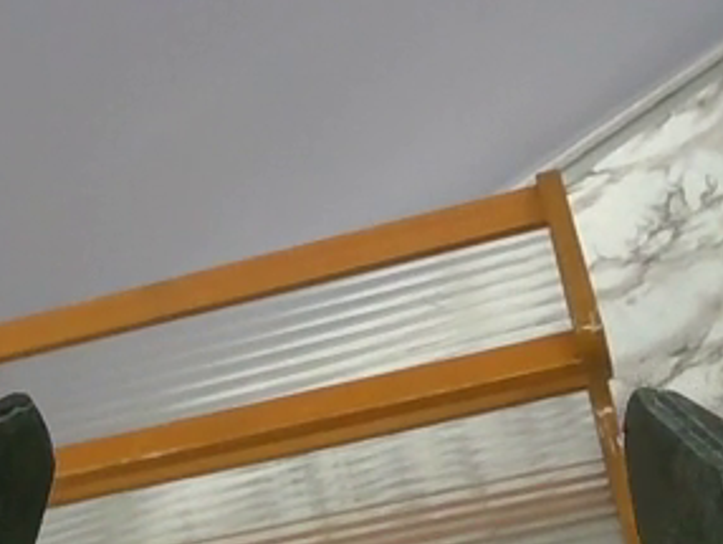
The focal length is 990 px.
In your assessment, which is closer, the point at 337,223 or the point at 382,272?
the point at 382,272

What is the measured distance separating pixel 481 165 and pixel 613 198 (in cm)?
11.6

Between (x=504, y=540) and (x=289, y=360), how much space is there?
283 mm

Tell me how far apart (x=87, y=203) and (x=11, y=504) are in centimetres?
58.2

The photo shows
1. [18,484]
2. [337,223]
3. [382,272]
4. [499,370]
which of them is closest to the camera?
[18,484]

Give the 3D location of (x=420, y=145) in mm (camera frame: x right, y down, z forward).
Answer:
(49, -103, 816)

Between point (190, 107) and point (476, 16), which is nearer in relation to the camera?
point (190, 107)

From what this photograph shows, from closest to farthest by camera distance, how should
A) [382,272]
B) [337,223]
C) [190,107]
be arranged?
[382,272] < [190,107] < [337,223]

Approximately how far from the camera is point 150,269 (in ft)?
2.46

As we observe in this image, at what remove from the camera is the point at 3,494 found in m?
0.13

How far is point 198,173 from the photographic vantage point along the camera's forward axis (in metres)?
0.72

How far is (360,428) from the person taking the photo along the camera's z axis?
0.43 meters

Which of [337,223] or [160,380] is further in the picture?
[337,223]

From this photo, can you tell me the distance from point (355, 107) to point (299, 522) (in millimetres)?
313

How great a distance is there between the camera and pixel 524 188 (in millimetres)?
446

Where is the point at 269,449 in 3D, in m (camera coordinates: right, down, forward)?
(-0.040, 0.078, 0.434)

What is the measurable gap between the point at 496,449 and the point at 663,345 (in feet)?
0.48

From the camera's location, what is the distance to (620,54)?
0.87m

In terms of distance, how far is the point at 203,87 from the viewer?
689mm

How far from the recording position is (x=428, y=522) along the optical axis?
689 mm

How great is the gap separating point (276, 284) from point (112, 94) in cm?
25.6

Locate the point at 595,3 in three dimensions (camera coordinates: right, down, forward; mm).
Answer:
(196, -224, 827)

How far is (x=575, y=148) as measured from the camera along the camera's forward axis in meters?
0.89
